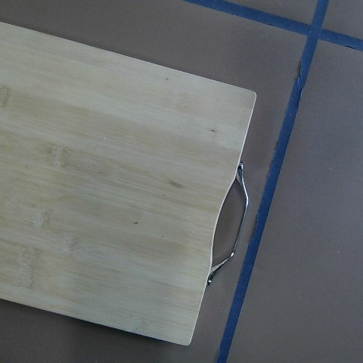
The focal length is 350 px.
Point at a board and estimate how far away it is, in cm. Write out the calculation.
Pixel: (101, 190)
Endpoints: (55, 313), (123, 56)
Size in pixels = sqrt((123 - 55)^2 + (313 - 56)^2) = 266 px
True size: about 24.1 cm
Distance from the camera = focal length * true size / size in pixels = 350 * 24.1 / 266 = 31.7 cm
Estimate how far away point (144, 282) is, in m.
0.318
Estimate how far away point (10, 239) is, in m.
0.315
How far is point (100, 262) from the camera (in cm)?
31.6
